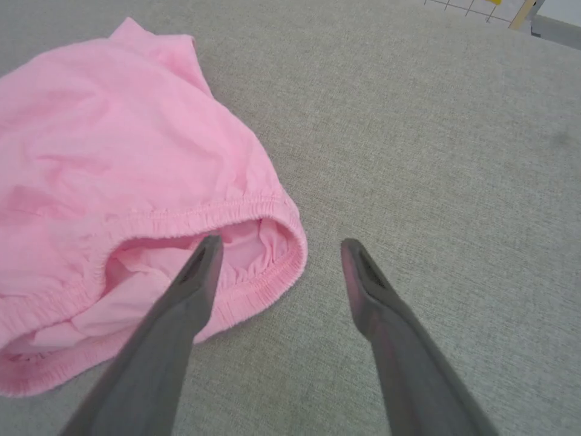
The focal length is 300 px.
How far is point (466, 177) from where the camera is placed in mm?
202

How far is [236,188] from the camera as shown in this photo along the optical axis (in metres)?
0.162

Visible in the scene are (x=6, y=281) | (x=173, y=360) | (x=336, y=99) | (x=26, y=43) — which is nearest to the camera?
(x=173, y=360)

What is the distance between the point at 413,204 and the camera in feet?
0.631

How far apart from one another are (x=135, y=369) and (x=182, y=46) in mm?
209

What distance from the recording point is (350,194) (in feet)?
0.638

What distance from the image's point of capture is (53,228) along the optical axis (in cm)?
15.3

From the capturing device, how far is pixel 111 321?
5.60 inches

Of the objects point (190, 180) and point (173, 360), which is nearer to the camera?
point (173, 360)

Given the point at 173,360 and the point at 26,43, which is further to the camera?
the point at 26,43

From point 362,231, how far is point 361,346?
2.54 inches

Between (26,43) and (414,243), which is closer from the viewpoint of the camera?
(414,243)

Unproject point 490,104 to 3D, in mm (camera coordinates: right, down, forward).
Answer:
(151, -86, 233)

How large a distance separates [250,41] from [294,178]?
14.4 centimetres

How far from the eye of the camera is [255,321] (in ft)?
0.544

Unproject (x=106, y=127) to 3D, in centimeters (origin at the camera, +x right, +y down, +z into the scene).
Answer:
(-11.2, -5.5, 17.5)

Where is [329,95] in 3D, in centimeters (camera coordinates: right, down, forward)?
(3.0, -9.2, 22.9)

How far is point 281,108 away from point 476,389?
207 mm

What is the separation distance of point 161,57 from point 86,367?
0.198 m

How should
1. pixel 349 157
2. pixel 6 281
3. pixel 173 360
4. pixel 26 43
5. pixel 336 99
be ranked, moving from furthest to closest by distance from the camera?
pixel 26 43 → pixel 336 99 → pixel 349 157 → pixel 6 281 → pixel 173 360

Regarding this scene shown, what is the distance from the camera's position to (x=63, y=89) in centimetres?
17.9

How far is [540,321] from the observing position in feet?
0.547

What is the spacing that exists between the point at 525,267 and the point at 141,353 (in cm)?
20.3
